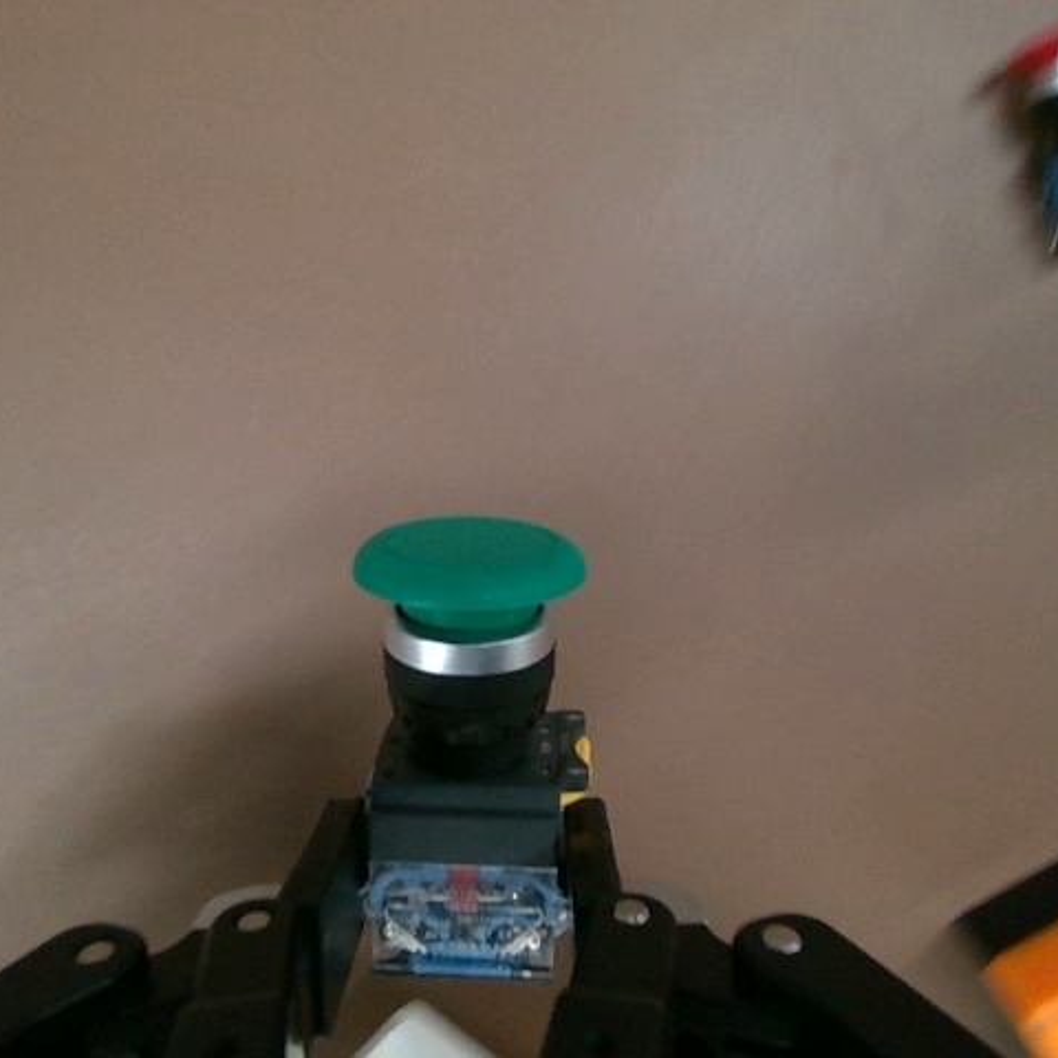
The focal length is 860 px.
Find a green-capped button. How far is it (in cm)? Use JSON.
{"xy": [472, 578], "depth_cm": 14.2}
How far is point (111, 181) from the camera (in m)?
0.352
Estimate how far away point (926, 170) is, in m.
0.334
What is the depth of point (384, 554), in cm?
15.1
